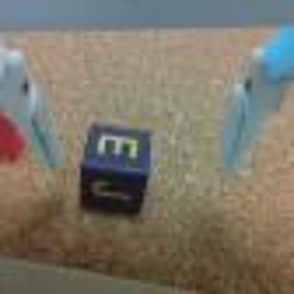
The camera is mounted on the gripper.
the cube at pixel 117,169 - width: 3 centimetres.
